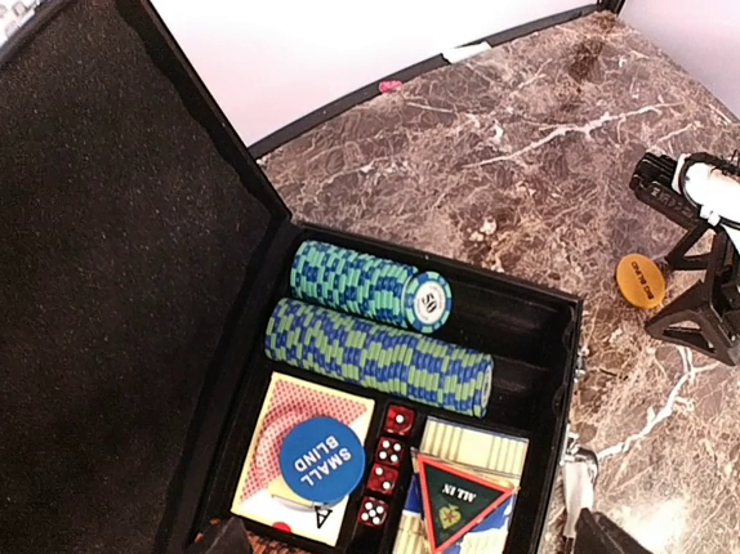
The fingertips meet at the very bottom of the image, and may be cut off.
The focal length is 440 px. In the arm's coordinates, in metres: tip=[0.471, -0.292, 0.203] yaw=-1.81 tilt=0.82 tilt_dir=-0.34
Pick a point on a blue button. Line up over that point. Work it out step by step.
Blue button: pixel (322, 451)
Where the gripper would land: (383, 511)
Error right in the image ≈ -0.034 m
Error up in the image ≈ 0.034 m
Image right, in the arm's axes = (cos(yaw), sin(yaw)) = (cos(-1.81), sin(-1.81)) = (-0.237, -0.972)
Image up, in the arm's axes = (-sin(yaw), cos(yaw)) = (0.972, -0.237)
Move = error right * image right + error up * image up = -0.034 * (-0.237, -0.972) + 0.034 * (0.972, -0.237) = (0.041, 0.025) m
Target = tip + move = (0.471, -0.292) + (0.041, 0.025) = (0.512, -0.267) m
Distance to move = sqrt(0.041^2 + 0.025^2) = 0.048 m
Lined up to begin with (within 0.02 m)? 0.048 >= 0.02, so no
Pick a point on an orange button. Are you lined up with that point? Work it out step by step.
Orange button: pixel (640, 280)
Where the gripper would land: (383, 511)
Error right in the image ≈ 0.213 m
Error up in the image ≈ 0.163 m
Image right, in the arm's axes = (cos(yaw), sin(yaw)) = (cos(-1.81), sin(-1.81)) = (-0.237, -0.972)
Image up, in the arm's axes = (-sin(yaw), cos(yaw)) = (0.972, -0.237)
Move = error right * image right + error up * image up = 0.213 * (-0.237, -0.972) + 0.163 * (0.972, -0.237) = (0.108, -0.246) m
Target = tip + move = (0.471, -0.292) + (0.108, -0.246) = (0.579, -0.538) m
Distance to move = sqrt(0.108^2 + (-0.246)^2) = 0.269 m
Lined up (within 0.02 m)? 0.269 >= 0.02, so no
